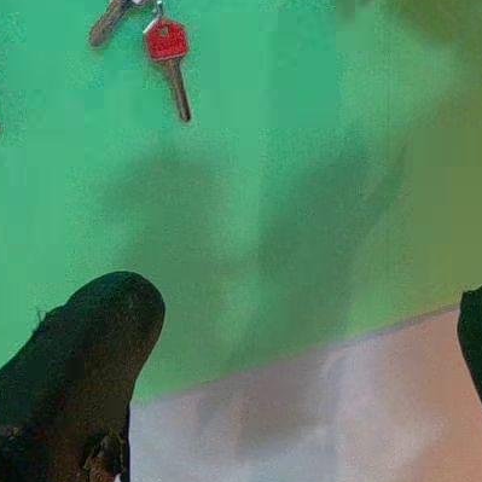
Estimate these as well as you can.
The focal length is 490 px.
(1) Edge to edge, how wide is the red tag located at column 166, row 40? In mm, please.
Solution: 19 mm
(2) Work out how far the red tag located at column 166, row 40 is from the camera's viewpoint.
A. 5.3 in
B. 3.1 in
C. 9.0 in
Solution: C
